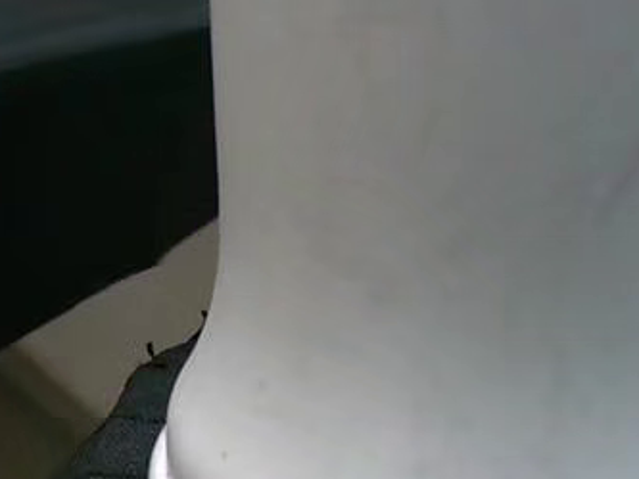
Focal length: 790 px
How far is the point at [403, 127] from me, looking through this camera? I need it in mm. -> About 52 millimeters.
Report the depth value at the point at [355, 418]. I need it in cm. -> About 5.4 centimeters.
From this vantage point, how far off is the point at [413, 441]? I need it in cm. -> About 5.3 centimeters.
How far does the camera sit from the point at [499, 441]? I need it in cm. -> About 5.2 centimeters.
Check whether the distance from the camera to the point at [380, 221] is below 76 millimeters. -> Yes.
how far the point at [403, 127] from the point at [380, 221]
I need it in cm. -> About 0.6 centimeters.
